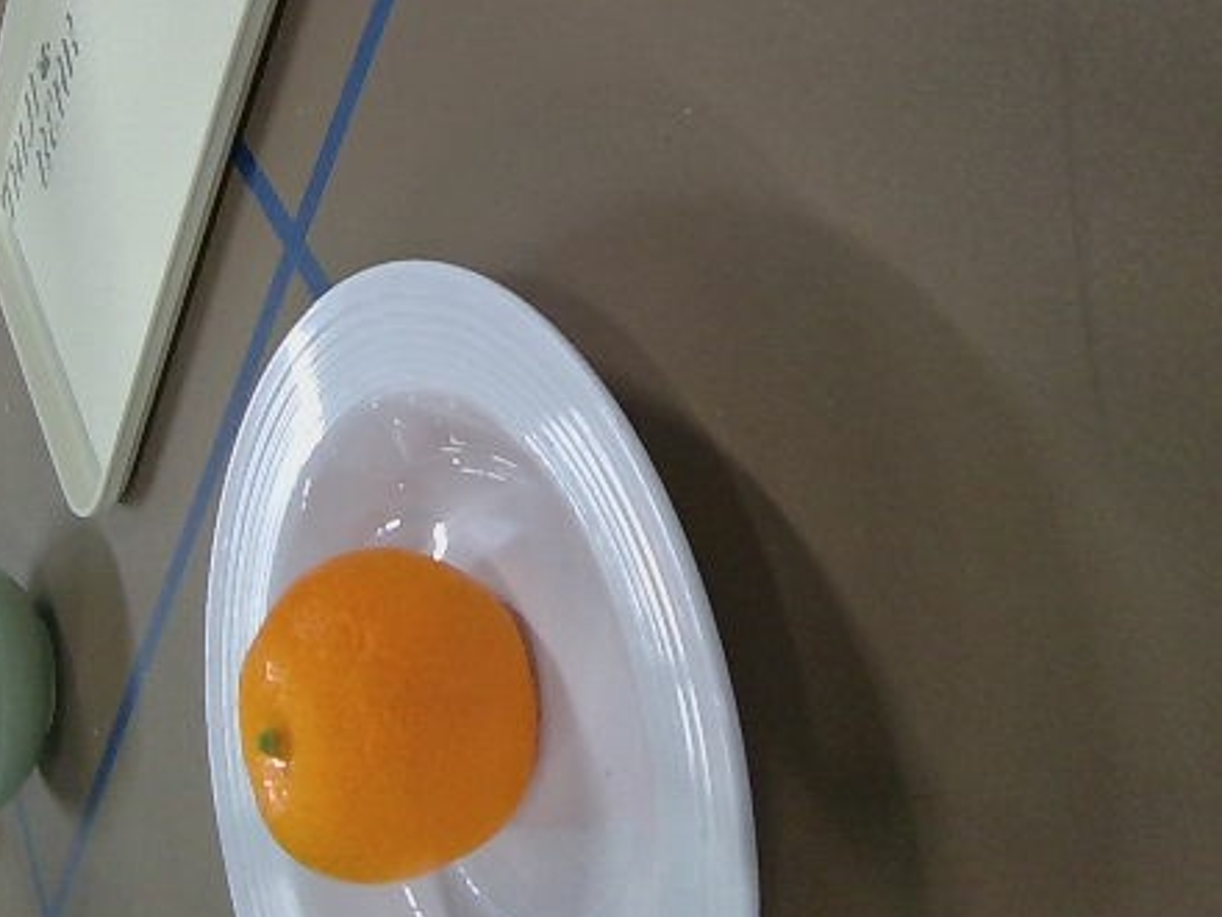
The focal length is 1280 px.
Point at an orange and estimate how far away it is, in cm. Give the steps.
Location: (384, 673)
Edge pixels: (388, 551), (388, 879)
Size in the image = 879 - 551 = 328 px
Physical size ≈ 7.1 cm
Distance from the camera = focal length · physical size / size in the image = 1280 · 7.1 / 328 = 27.7 cm
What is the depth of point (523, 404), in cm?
26.4
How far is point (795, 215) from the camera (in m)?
0.25
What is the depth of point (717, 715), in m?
0.21
